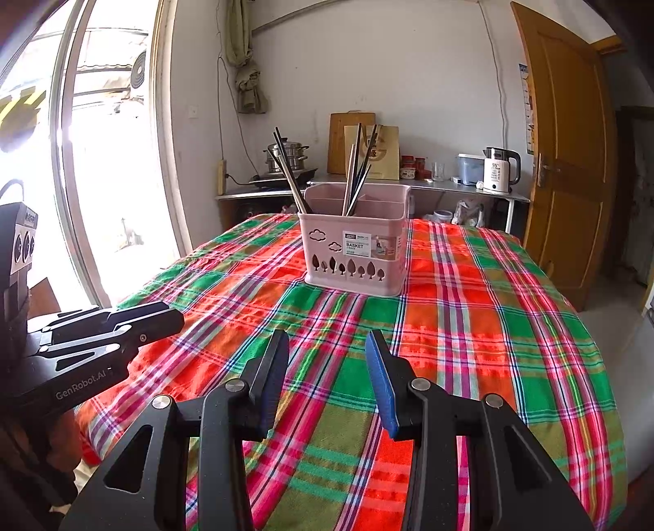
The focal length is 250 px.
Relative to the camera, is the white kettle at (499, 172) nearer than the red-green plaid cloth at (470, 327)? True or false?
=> False.
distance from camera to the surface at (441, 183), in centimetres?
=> ~126.1 centimetres.
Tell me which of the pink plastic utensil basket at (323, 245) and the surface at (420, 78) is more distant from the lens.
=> The surface at (420, 78).
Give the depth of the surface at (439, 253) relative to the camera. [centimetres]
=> ~45.7 centimetres.
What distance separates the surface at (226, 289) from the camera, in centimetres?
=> ~38.0 centimetres.
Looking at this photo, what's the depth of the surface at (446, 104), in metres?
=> ~1.209 metres.
